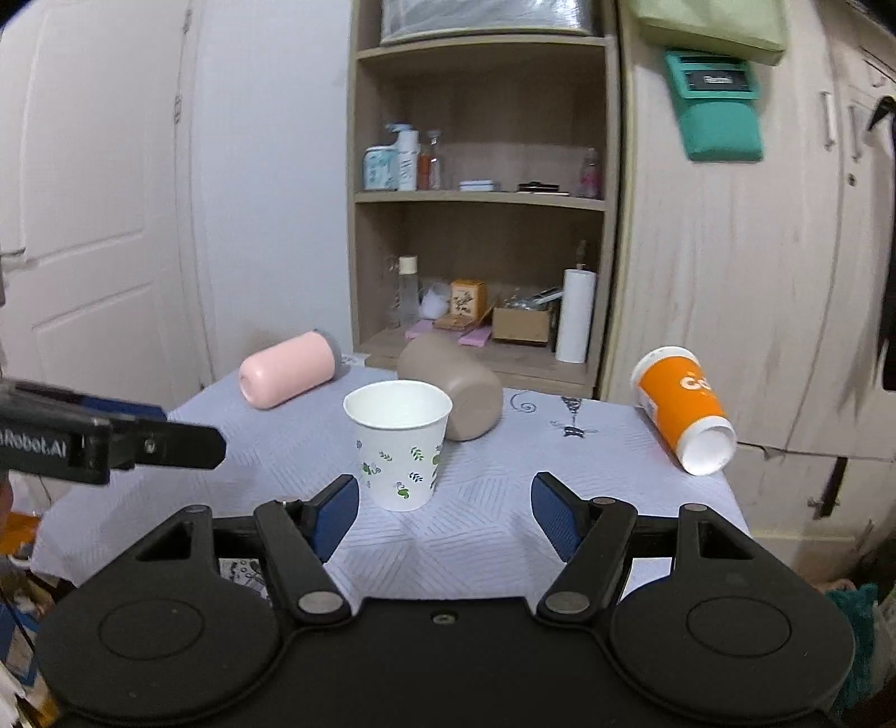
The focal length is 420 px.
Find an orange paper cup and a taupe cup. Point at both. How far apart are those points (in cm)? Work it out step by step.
Orange paper cup: at (670, 385), depth ≈ 37.0 cm
Taupe cup: at (437, 360), depth ≈ 38.0 cm
Gap across the image ≈ 23.1 cm
Depth gap = 38.0 − 37.0 = 1.0 cm
Straight-line distance = √(gap across the image² + depth gap²) = √(23.1² + 1.0²) = 23.1 cm
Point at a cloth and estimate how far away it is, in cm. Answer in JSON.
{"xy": [474, 542], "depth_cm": 26.8}
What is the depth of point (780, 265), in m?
0.466
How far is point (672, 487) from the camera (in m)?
0.315
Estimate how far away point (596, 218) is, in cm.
82.3
